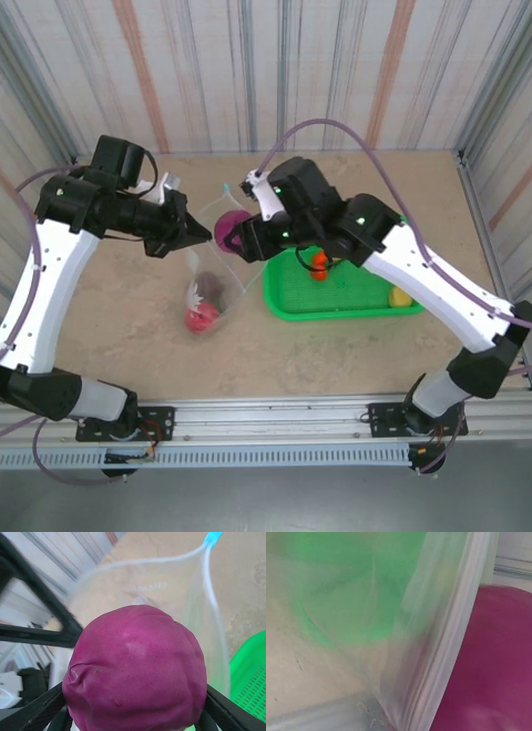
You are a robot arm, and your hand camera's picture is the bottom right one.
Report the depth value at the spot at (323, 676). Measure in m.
About 0.377 metres.

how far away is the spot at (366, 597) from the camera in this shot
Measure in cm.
About 36.5 centimetres.

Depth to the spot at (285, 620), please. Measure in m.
About 0.359 metres.

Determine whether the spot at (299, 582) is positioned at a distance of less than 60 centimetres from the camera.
Yes.

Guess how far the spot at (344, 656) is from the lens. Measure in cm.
About 37.1 centimetres.

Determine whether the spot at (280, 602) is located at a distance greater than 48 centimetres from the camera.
No.

